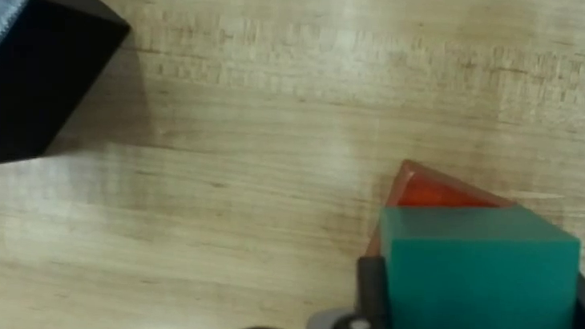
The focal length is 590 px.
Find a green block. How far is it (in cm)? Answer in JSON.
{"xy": [482, 264], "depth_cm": 13.9}
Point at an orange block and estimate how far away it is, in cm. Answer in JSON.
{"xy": [425, 188], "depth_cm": 21.6}
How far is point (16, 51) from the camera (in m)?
0.173
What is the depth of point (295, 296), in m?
0.246
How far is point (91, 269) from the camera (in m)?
0.249
